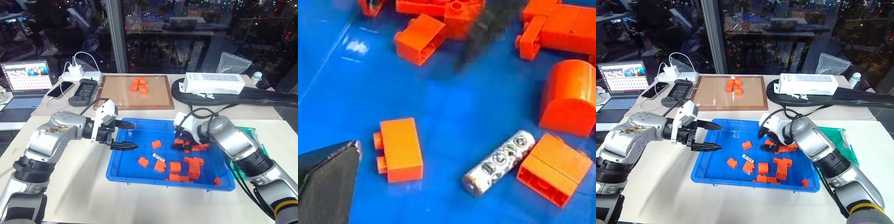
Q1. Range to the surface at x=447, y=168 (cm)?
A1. 23.1 cm.

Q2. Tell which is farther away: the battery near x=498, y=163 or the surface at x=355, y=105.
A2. The surface at x=355, y=105.

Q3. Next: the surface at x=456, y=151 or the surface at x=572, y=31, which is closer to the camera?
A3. The surface at x=456, y=151.

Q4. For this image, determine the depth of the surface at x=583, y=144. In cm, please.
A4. 24.6 cm.

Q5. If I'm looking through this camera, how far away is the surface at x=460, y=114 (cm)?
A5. 25.3 cm.

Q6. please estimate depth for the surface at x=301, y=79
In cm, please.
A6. 24.9 cm.

